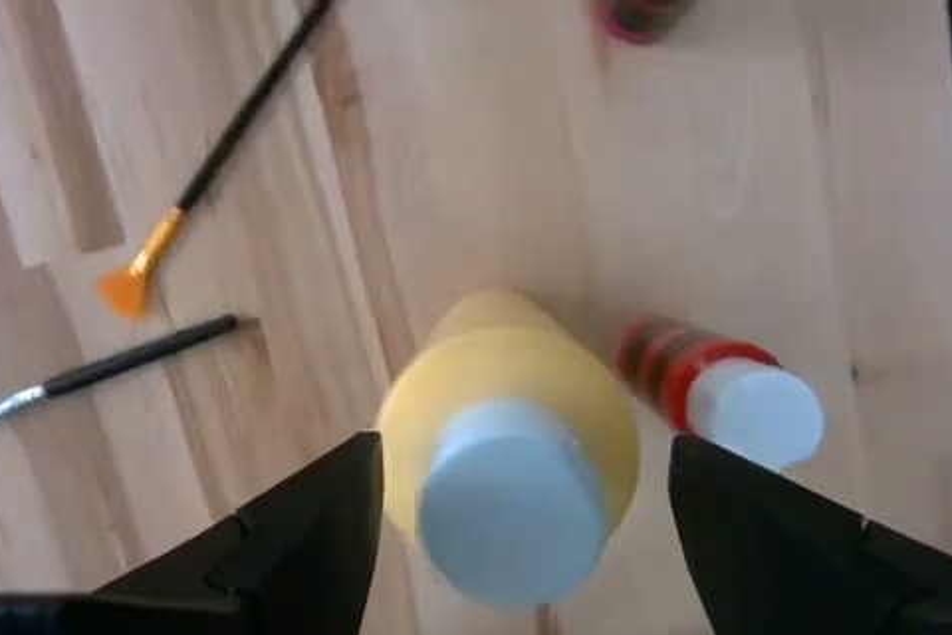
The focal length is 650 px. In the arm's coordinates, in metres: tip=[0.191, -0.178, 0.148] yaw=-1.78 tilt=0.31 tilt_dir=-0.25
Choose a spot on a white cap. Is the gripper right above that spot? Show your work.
White cap: pixel (510, 505)
Spot straight below the gripper: (526, 476)
Offset right in the image ≈ -0.004 m
Offset up in the image ≈ -0.001 m
Image right, in the arm's axes = (cos(yaw), sin(yaw)) = (cos(-1.78), sin(-1.78)) = (-0.208, -0.978)
Image up, in the arm's axes = (-sin(yaw), cos(yaw)) = (0.978, -0.208)
Move = offset right × image right + offset up × image up = -0.004 × (-0.208, -0.978) + (-0.001) × (0.978, -0.208) = (0.000, 0.004) m
Goal = tip + move = (0.191, -0.178) + (0.000, 0.004) = (0.191, -0.174) m
Distance to move = √(0.000² + 0.004²) = 0.004 m
Lined up (within 0.02 m)? 0.004 < 0.02, so yes
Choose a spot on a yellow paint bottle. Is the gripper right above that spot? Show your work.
Yellow paint bottle: pixel (502, 397)
Spot straight below the gripper: (526, 476)
Offset right in the image ≈ -0.004 m
Offset up in the image ≈ 0.013 m
Image right, in the arm's axes = (cos(yaw), sin(yaw)) = (cos(-1.78), sin(-1.78)) = (-0.208, -0.978)
Image up, in the arm's axes = (-sin(yaw), cos(yaw)) = (0.978, -0.208)
Move = offset right × image right + offset up × image up = -0.004 × (-0.208, -0.978) + 0.013 × (0.978, -0.208) = (0.014, 0.001) m
Goal = tip + move = (0.191, -0.178) + (0.014, 0.001) = (0.205, -0.177) m
Distance to move = √(0.014² + 0.001²) = 0.014 m
Lined up (within 0.02 m)? 0.014 < 0.02, so yes
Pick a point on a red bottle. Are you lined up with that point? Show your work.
Red bottle: pixel (713, 387)
Spot straight below the gripper: (526, 476)
Offset right in the image ≈ 0.053 m
Offset up in the image ≈ 0.011 m
Image right, in the arm's axes = (cos(yaw), sin(yaw)) = (cos(-1.78), sin(-1.78)) = (-0.208, -0.978)
Image up, in the arm's axes = (-sin(yaw), cos(yaw)) = (0.978, -0.208)
Move = offset right × image right + offset up × image up = 0.053 × (-0.208, -0.978) + 0.011 × (0.978, -0.208) = (0.000, -0.054) m
Goal = tip + move = (0.191, -0.178) + (0.000, -0.054) = (0.191, -0.232) m
Distance to move = √(0.000² + (-0.054)²) = 0.054 m
Lined up (within 0.02 m)? 0.054 ≥ 0.02, so no
